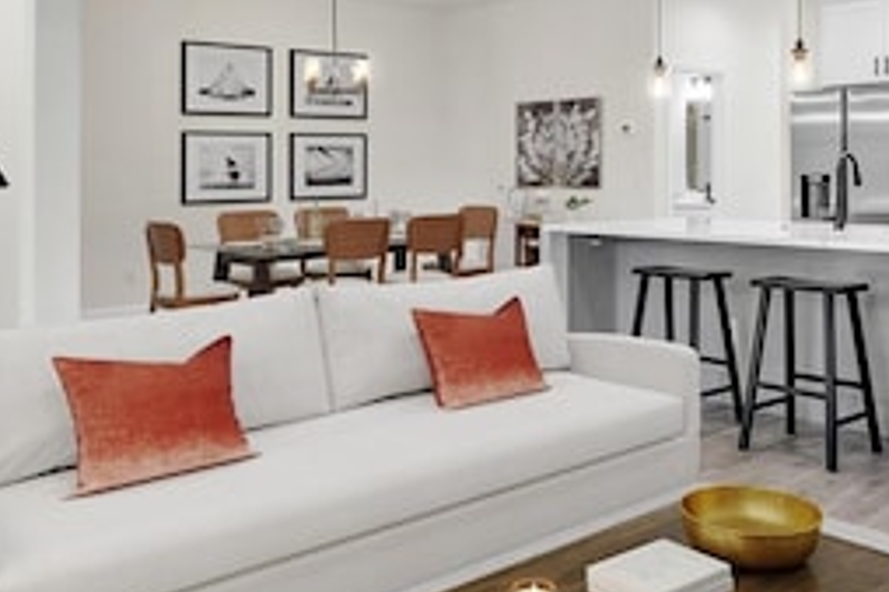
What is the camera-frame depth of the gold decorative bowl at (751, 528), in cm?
234.0
